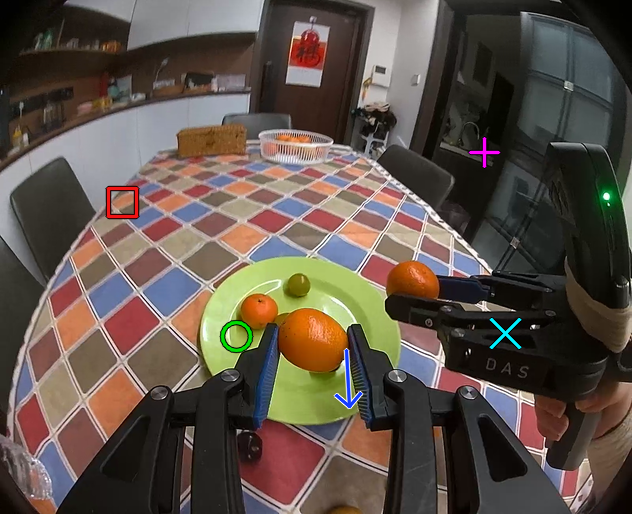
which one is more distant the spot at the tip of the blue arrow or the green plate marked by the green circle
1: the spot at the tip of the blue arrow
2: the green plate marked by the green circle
2
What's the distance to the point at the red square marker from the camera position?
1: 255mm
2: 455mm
2
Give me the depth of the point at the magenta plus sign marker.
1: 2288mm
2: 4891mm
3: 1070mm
1
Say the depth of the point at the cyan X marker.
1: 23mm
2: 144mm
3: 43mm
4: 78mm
4
